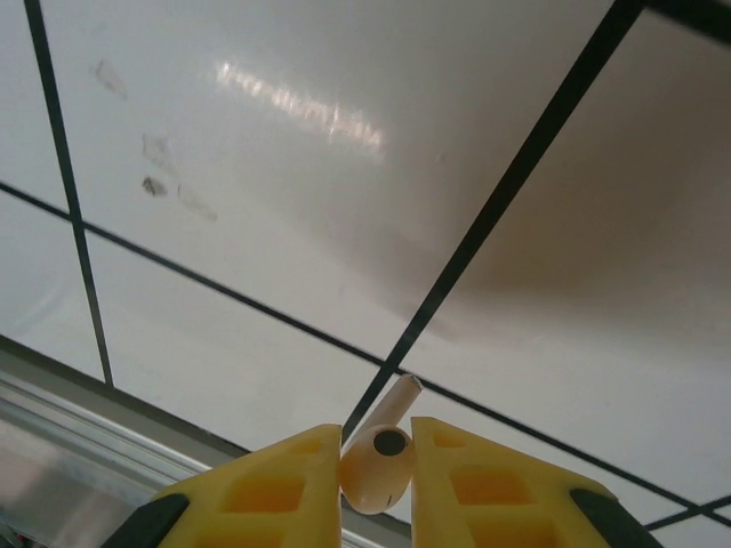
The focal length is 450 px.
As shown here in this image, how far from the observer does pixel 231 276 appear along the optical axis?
125mm

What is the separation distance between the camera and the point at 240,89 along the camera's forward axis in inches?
3.44

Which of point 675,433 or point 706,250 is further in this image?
point 675,433

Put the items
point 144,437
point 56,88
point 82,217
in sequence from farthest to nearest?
1. point 144,437
2. point 82,217
3. point 56,88

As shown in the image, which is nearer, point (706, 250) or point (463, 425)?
point (706, 250)

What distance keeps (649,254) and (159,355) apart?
0.520 feet

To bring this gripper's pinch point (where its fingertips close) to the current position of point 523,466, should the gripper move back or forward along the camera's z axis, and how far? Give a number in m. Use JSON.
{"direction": "back", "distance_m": 0.024}

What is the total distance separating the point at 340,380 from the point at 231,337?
0.038 m

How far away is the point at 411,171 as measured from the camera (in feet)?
0.288

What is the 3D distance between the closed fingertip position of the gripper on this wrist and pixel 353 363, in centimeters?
4.3

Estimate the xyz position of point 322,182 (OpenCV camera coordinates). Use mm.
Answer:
(-9, -20, 96)

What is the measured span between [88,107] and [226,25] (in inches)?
1.74

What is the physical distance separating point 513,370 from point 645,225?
0.164 feet

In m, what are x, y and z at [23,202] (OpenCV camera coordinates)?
(-0.101, -0.022, 0.132)

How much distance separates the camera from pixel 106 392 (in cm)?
22.6

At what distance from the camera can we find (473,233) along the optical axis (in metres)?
0.093

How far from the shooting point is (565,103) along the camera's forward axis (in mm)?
72

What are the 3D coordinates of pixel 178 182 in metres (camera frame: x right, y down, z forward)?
(-0.045, -0.023, 0.108)

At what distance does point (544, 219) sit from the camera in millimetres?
86

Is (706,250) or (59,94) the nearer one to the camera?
(706,250)

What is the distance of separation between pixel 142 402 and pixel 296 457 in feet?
0.550

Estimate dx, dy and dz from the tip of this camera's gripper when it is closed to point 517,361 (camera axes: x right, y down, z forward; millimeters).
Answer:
(36, -14, 20)

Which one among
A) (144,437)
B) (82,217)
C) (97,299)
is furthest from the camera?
(144,437)

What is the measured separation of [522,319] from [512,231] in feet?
0.080

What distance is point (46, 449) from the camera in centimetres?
29.3

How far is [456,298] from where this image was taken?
0.106 m

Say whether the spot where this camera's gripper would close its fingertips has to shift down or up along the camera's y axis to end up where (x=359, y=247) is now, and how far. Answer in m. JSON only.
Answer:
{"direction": "up", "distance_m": 0.042}
